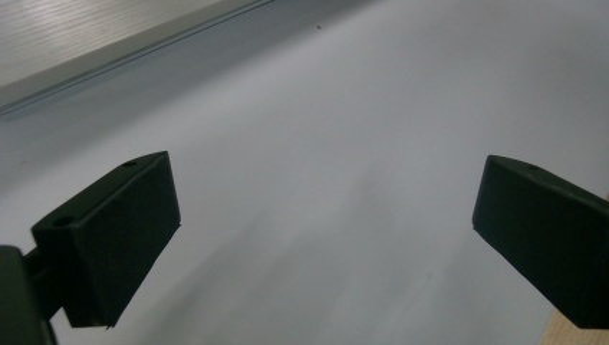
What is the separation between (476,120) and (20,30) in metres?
0.258

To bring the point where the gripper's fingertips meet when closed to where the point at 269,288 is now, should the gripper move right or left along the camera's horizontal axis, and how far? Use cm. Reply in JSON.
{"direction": "left", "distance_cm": 2.4}

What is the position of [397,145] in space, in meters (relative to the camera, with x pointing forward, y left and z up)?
(0.169, -0.050, 0.015)

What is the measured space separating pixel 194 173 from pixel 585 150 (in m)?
0.222

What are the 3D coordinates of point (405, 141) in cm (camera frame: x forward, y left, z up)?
(17.2, -5.6, 1.7)

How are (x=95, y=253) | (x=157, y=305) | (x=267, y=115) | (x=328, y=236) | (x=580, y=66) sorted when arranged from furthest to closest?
(x=580, y=66), (x=267, y=115), (x=328, y=236), (x=157, y=305), (x=95, y=253)

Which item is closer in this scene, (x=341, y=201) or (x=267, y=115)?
(x=341, y=201)

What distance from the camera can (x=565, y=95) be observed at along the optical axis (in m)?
0.212

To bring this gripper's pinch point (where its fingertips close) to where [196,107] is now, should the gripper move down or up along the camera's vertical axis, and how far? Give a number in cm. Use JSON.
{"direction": "up", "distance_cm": 3.7}

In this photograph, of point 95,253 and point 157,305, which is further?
point 157,305

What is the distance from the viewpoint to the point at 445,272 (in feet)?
0.436

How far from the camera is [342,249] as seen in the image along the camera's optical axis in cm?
13.3

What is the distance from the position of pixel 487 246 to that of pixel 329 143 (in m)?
0.089

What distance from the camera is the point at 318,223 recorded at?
13.9cm

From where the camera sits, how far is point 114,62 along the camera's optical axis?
17.1 centimetres

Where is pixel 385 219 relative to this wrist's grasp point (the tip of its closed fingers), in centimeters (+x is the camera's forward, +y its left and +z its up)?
(3.2, -2.7, -1.9)

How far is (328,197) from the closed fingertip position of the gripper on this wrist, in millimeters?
37

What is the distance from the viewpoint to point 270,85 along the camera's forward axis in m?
0.183

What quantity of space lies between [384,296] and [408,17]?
0.702 ft

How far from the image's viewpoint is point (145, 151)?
0.489ft

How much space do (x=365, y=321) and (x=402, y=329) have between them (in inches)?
0.58

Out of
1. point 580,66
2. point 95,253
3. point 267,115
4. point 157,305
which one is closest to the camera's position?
point 95,253

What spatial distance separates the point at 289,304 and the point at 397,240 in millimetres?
55

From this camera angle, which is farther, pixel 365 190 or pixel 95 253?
pixel 365 190

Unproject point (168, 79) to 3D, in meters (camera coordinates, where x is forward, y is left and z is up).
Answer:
(0.177, 0.077, 0.053)

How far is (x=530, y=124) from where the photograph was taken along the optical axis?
0.191m

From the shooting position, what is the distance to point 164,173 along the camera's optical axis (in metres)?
0.082
